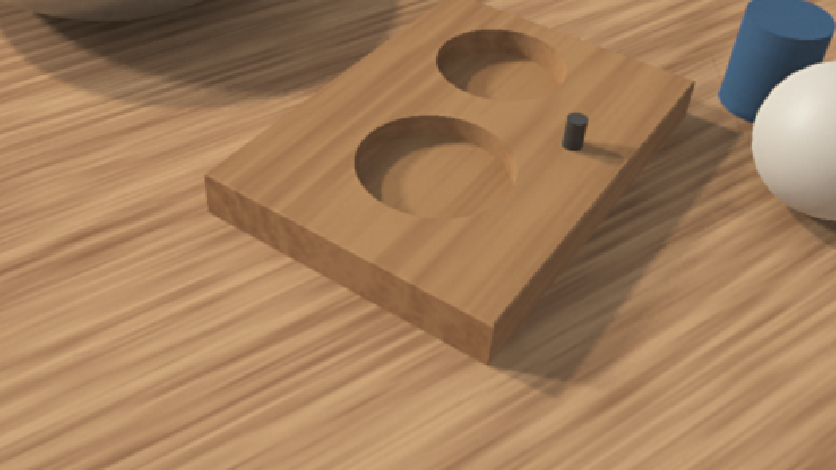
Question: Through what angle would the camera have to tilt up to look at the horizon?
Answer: 43°

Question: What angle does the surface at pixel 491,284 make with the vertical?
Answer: 90°

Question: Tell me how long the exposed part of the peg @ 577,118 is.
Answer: 8 mm

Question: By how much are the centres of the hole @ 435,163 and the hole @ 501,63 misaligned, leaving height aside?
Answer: 51 mm

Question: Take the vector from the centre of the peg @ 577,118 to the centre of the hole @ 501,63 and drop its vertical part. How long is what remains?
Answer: 40 mm

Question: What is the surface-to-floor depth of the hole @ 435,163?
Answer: 7 mm

